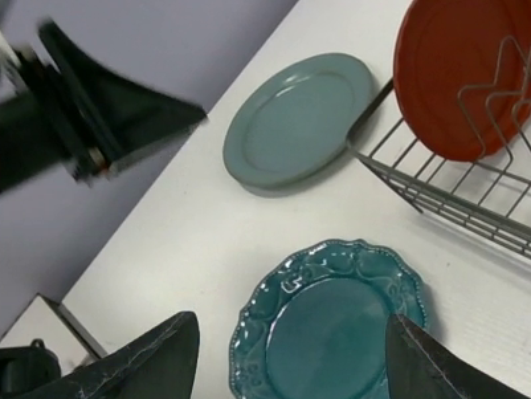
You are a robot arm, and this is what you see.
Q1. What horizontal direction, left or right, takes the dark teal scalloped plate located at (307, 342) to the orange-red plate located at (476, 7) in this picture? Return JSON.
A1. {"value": "right"}

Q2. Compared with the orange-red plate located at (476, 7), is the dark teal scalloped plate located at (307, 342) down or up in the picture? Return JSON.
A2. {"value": "down"}

